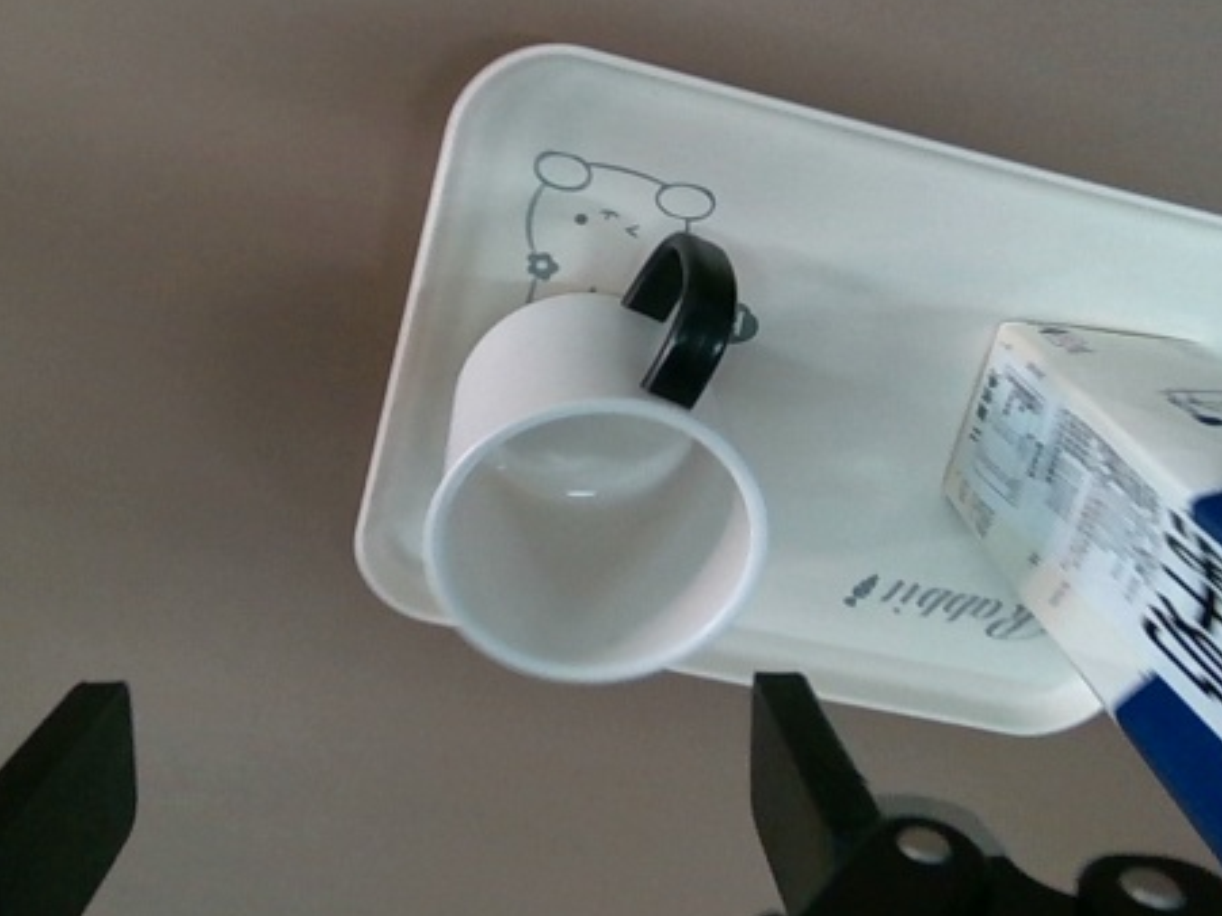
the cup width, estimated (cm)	8
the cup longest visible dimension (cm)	12
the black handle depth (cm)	29
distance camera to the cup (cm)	37
